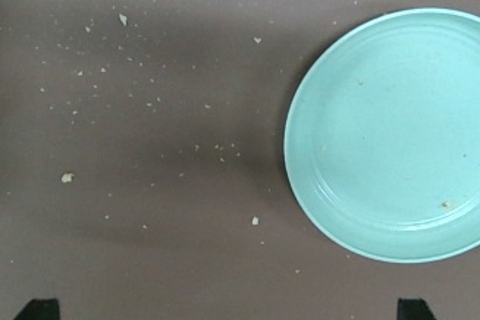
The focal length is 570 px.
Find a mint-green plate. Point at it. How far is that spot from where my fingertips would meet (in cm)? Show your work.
Where the fingertips would meet: pixel (230, 310), depth ≈ 16.4 cm
Mint-green plate: pixel (419, 129), depth ≈ 43.5 cm
Forward = object depth − fingertip depth = 43.5 − 16.4 = 27.1 cm
Right of the fingertips ≈ 12.7 cm
Down from the fingertips ≈ -3.6 cm
Total distance = √(forward² + right² + down²) = √(27.1² + 12.7² + (-3.6)²) = 30.1 cm
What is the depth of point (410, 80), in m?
0.424
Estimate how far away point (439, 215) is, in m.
0.454
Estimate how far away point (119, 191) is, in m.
0.448
